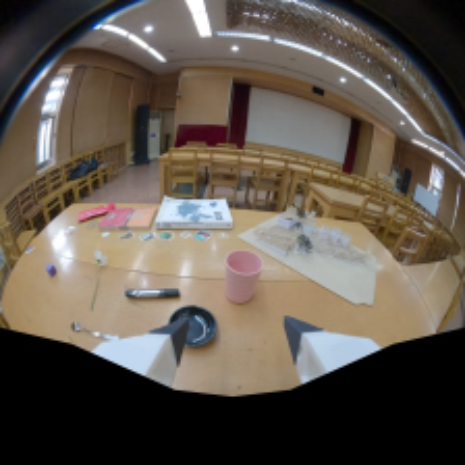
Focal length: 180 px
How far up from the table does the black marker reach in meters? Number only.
0.020
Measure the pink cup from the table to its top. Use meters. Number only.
0.102
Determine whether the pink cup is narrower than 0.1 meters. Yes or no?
yes
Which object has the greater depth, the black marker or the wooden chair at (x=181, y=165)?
wooden chair
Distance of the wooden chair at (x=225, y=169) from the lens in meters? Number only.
2.519
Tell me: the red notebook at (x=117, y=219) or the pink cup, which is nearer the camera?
pink cup
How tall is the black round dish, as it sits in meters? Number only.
0.025
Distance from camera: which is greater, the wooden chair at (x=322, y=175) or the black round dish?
wooden chair
